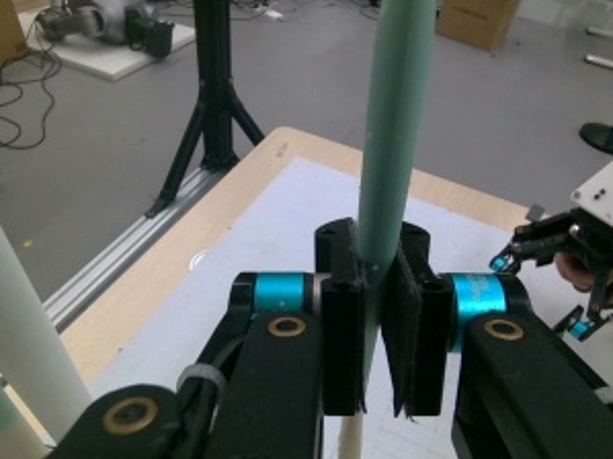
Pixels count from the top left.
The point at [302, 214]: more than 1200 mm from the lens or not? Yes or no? No.
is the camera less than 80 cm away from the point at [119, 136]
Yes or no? No.
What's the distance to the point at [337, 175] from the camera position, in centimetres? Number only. 68.7
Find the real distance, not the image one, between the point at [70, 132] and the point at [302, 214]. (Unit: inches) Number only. 59.6
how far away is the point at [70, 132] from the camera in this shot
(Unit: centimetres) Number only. 176.5
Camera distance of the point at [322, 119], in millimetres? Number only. 2025
